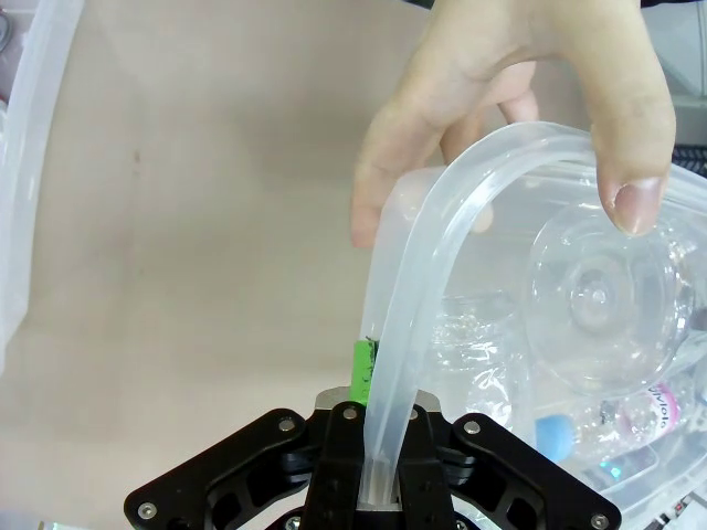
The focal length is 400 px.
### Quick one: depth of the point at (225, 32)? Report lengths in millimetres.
Estimated at 264 mm.

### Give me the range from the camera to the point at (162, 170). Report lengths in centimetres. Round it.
The camera is 28 cm from the point at (162, 170).

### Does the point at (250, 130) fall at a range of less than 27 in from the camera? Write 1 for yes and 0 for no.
1

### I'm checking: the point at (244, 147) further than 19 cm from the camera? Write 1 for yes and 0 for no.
1

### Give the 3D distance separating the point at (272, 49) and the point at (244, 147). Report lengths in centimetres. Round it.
About 8 cm.

